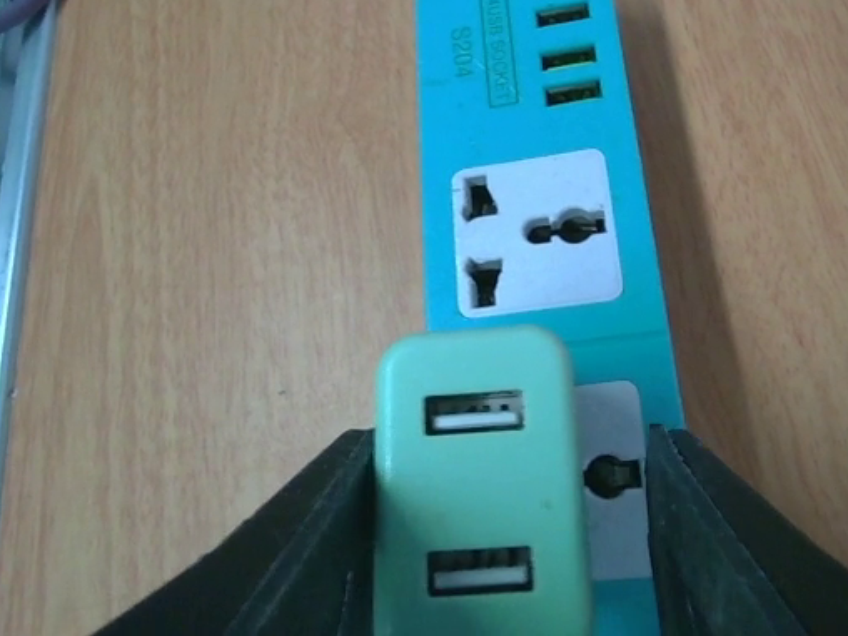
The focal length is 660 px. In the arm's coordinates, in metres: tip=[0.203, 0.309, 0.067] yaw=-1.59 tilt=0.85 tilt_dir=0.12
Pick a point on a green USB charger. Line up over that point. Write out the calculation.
Green USB charger: at (479, 524)
Where the gripper would land: (515, 464)
Error right in the image: about -0.002 m
Error up in the image: about -0.007 m
Image right, in the arm's axes = (cos(yaw), sin(yaw)) = (cos(-1.59), sin(-1.59)) = (-0.019, -1.000)
Image up, in the arm's axes = (-sin(yaw), cos(yaw)) = (1.000, -0.019)
Move = error right * image right + error up * image up = -0.002 * (-0.019, -1.000) + (-0.007) * (1.000, -0.019) = (-0.007, 0.002) m
Goal = tip + move = (0.203, 0.309) + (-0.007, 0.002) = (0.196, 0.311) m
Distance to move = sqrt((-0.007)^2 + 0.002^2) = 0.007 m
Lined up before moving (within 0.02 m)? 0.007 < 0.02, so yes
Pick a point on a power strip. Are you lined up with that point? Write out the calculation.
Power strip: at (536, 207)
Where the gripper would land: (515, 464)
Error right in the image: about 0.000 m
Error up in the image: about 0.053 m
Image right, in the arm's axes = (cos(yaw), sin(yaw)) = (cos(-1.59), sin(-1.59)) = (-0.019, -1.000)
Image up, in the arm's axes = (-sin(yaw), cos(yaw)) = (1.000, -0.019)
Move = error right * image right + error up * image up = 0.000 * (-0.019, -1.000) + 0.053 * (1.000, -0.019) = (0.053, -0.001) m
Goal = tip + move = (0.203, 0.309) + (0.053, -0.001) = (0.256, 0.308) m
Distance to move = sqrt(0.053^2 + (-0.001)^2) = 0.053 m
Lined up (within 0.02 m)? 0.053 >= 0.02, so no
